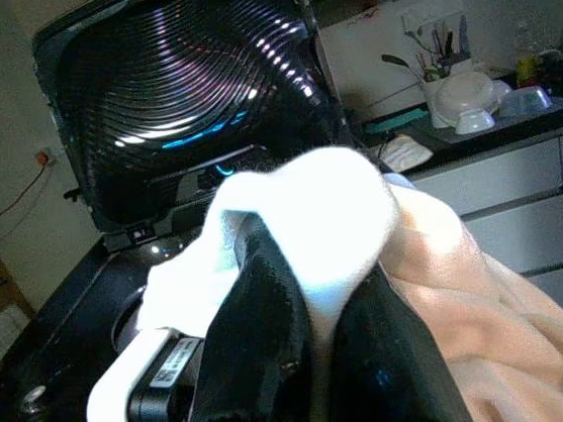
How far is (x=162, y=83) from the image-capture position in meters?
0.675

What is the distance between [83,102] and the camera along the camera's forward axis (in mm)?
709

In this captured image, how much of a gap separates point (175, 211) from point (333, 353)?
2.463ft

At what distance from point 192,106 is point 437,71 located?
41.25 inches

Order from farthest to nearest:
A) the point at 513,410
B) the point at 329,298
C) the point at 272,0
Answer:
1. the point at 272,0
2. the point at 513,410
3. the point at 329,298

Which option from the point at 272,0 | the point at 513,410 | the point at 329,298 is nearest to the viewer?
the point at 329,298

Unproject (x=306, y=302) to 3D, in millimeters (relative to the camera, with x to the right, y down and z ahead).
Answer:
(4, 14, 64)

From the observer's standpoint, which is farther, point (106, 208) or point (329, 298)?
point (106, 208)

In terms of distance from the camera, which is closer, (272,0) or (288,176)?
(288,176)

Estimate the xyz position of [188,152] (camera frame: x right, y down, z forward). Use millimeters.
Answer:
(-162, -101, 702)

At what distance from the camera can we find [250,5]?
0.646 m

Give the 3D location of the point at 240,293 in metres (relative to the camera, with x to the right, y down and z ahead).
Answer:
(-0.007, 0.013, 0.066)

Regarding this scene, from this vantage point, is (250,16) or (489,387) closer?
(489,387)

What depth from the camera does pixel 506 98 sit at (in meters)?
0.892

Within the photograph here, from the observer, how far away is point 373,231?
2.50 inches

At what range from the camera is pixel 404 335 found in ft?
0.197

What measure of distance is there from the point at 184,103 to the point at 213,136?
0.243 ft

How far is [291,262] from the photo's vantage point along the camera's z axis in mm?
66

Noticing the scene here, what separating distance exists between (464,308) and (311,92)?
1.902 feet

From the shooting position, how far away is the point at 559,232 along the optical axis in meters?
0.838

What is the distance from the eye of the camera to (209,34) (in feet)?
2.148

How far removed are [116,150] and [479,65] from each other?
4.010 ft

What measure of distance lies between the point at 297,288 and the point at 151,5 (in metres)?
0.714
